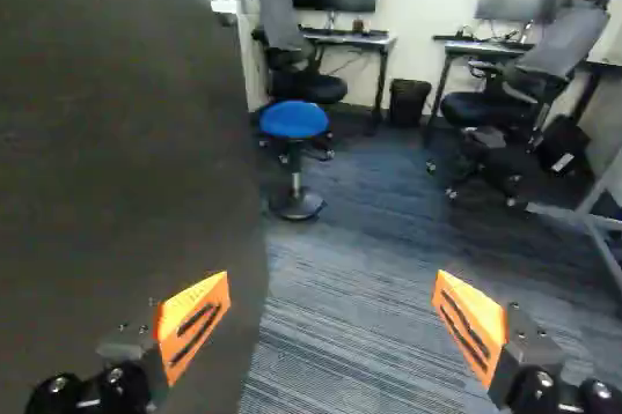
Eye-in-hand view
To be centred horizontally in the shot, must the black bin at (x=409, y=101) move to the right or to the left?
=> Left.
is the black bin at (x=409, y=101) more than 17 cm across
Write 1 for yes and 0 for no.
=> 1
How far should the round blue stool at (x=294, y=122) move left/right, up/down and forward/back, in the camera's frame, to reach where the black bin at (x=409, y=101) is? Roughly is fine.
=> Right: 91 cm, then up: 64 cm, then forward: 130 cm.
